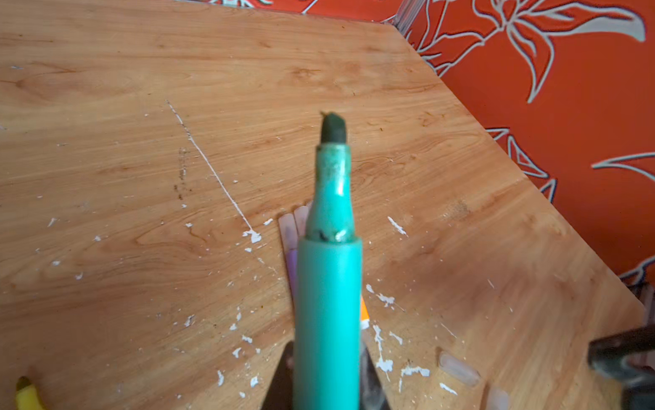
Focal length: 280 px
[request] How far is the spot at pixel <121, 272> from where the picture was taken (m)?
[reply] 0.208 metres.
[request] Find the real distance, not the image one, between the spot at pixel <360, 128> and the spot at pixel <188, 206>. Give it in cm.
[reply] 26.3 centimetres.
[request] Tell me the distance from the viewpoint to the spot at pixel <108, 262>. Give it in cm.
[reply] 20.8 centimetres.
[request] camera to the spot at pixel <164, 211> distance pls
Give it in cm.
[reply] 24.3 centimetres.
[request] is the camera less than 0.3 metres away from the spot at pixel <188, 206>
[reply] Yes.
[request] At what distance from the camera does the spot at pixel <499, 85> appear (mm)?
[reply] 623 millimetres.
